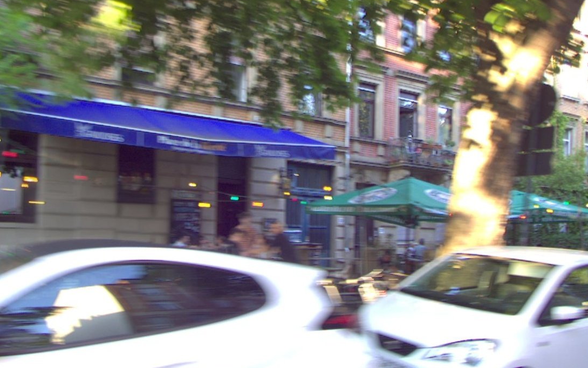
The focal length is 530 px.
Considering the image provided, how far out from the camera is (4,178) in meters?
13.9

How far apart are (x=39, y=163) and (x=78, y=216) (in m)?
1.63

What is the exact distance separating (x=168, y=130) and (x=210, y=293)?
10145 mm

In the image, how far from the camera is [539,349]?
448 cm

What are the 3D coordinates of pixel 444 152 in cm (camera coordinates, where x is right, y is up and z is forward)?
(607, 117, 2273)

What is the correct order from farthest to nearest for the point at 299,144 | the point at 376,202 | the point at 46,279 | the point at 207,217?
the point at 207,217 → the point at 299,144 → the point at 376,202 → the point at 46,279

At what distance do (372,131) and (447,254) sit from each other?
585 inches

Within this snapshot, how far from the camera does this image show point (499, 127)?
7218mm

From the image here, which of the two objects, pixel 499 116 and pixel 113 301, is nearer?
pixel 113 301

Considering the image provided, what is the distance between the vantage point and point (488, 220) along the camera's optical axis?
713 centimetres

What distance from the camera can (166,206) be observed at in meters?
15.0

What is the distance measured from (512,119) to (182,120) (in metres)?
9.29

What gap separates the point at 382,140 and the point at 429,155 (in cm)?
211

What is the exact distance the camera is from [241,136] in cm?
1423

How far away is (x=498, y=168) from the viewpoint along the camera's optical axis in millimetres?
7171

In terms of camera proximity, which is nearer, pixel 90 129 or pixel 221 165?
pixel 90 129

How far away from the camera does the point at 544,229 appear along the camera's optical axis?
22502 mm

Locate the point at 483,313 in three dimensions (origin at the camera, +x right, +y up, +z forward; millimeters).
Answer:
(1551, -1035, 4505)

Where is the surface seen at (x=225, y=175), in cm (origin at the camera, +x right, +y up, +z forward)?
(-219, 25, 1667)

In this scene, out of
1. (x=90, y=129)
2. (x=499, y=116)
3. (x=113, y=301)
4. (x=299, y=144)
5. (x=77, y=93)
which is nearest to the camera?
(x=113, y=301)

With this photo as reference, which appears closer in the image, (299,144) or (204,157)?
(299,144)

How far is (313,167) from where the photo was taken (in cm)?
2026

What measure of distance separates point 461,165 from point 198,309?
5.34 metres
